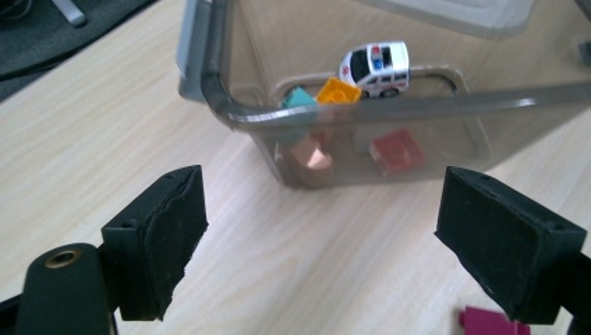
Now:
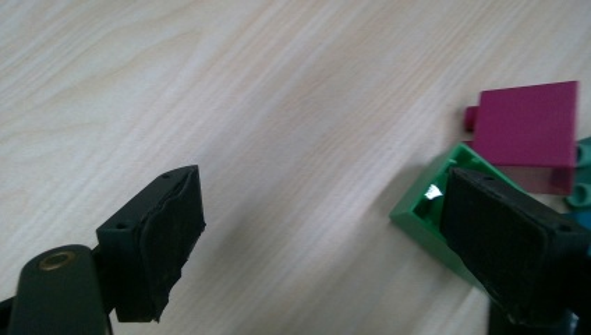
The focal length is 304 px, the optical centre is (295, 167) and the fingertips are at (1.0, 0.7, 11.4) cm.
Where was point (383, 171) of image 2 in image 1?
out of view
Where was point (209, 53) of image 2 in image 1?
[303, 274]
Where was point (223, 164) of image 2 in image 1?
out of view
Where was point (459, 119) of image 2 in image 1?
[456, 318]
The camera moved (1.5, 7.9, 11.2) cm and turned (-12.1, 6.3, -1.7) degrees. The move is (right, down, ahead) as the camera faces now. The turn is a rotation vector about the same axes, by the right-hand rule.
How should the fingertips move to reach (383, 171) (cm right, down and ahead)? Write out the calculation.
Match in image 1: out of view, so can't triangulate
Estimated depth: about 12.5 cm
Right of the camera = (x - centre x) * depth / focal length = (383 - 295) * 12.5 / 304 = 3.6 cm
Down from the camera = (y - centre y) * depth / focal length = (171 - 167) * 12.5 / 304 = 0.2 cm
Offset = (right, down, depth) - fingertips = (3.6, 0.2, 12.5) - (1.0, 0.7, 11.4) = (2.6, -0.5, 1.1) cm
Between the fingers? maybe
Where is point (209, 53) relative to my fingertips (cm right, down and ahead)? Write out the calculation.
Match in image 1: (303, 274)
Lens distortion: small
Corrected for the turn = (303, 274) rotated by (12.1, -6.3, 1.7) degrees = (268, 206)
Shift in y = 206 - 53 = 153 px
Pixels from centre = 206 - 167 = 39 px
Depth = (focal length * move down - pixels from centre * move ahead) / shift = (304 * 7.9 - 39 * 11.2) / 153 = (2401.6 - 436.8) / 153 = 1964.8 / 153 = 12.8 cm
Right of the camera = (x - centre x) * depth / focal length = (209 - 295) * 12.8 / 304 = -3.6 cm
Down from the camera = (y - centre y) * depth / focal length = (53 - 167) * 12.8 / 304 = -4.8 cm
Offset = (right, down, depth) - fingertips = (-3.6, -4.8, 12.8) - (1.0, 0.7, 11.4) = (-4.6, -5.5, 1.4) cm
Between the fingers? no
